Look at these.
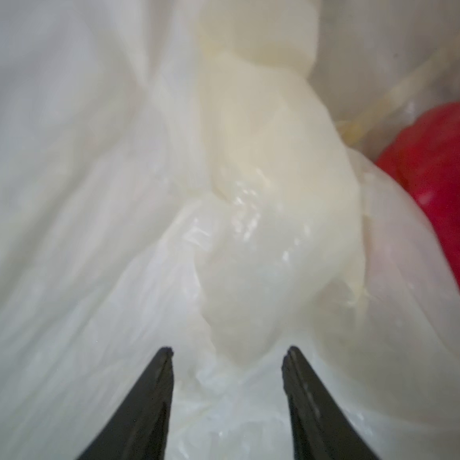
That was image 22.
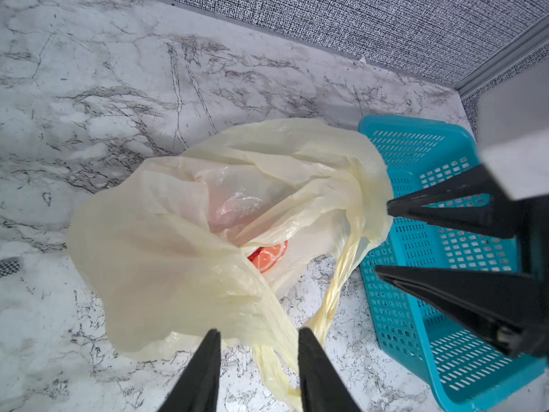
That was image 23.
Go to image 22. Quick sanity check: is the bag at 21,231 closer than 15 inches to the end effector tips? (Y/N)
Y

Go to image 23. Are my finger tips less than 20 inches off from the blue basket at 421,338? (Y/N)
Y

